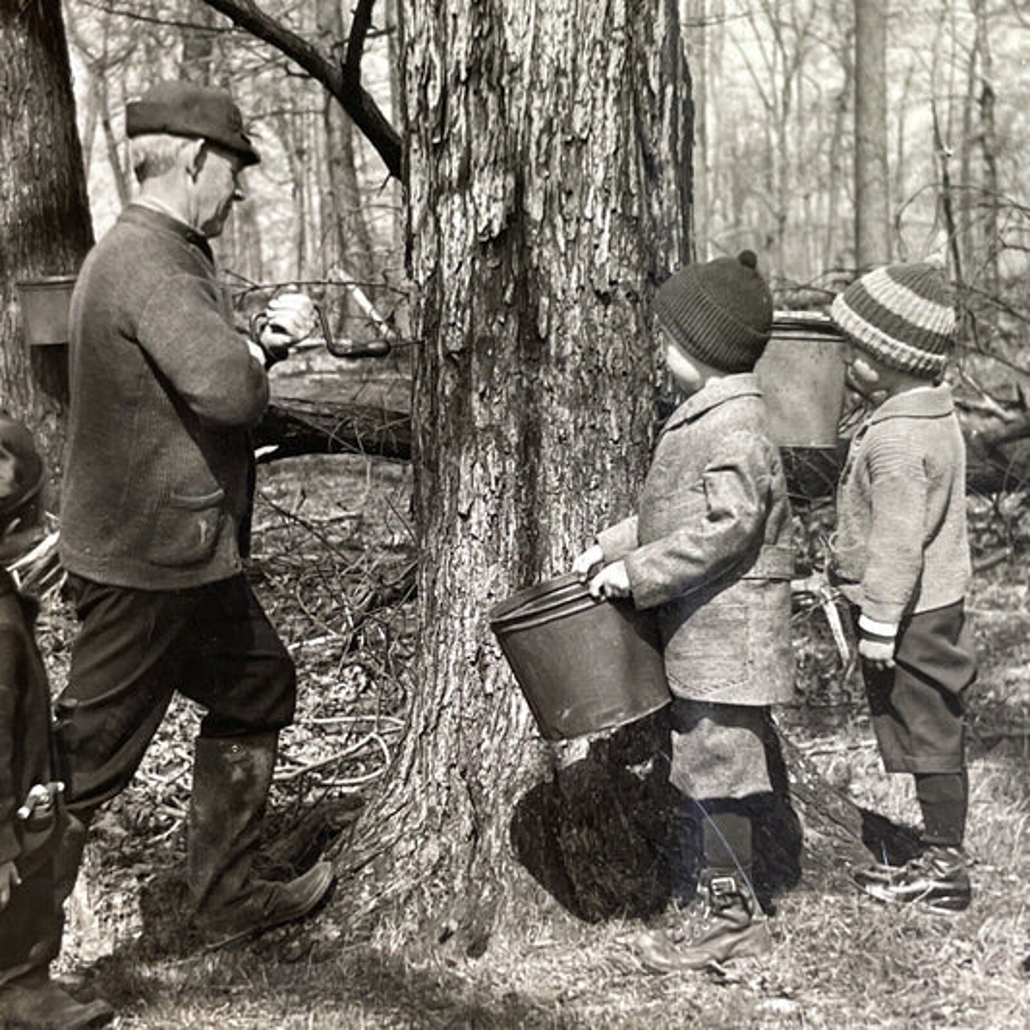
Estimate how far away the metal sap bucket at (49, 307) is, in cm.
620.3
